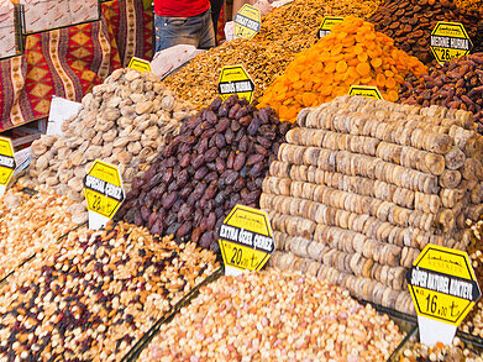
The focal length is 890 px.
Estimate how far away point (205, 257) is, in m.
1.870
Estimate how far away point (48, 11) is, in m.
3.884
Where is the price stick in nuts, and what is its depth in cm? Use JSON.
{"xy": [441, 292], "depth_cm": 151.3}
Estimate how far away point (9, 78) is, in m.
3.744
